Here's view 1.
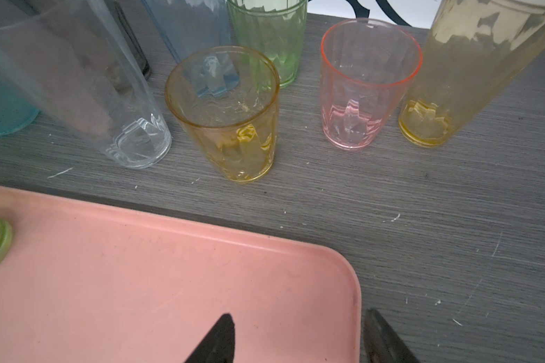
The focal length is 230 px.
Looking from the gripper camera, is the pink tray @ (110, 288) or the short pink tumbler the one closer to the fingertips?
the short pink tumbler

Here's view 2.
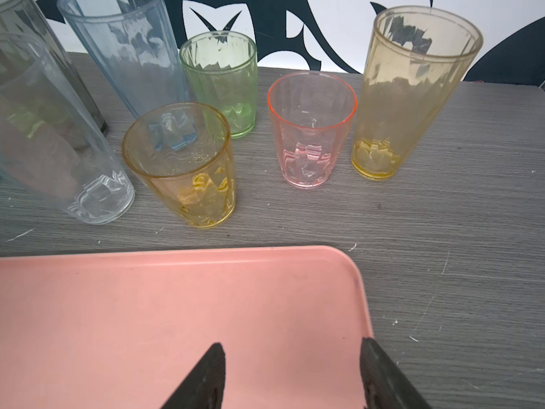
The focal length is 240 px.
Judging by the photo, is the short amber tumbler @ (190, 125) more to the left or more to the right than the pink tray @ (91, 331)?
right

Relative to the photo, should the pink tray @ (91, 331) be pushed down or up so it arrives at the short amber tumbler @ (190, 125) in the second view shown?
up

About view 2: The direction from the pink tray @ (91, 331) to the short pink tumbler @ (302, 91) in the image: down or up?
up

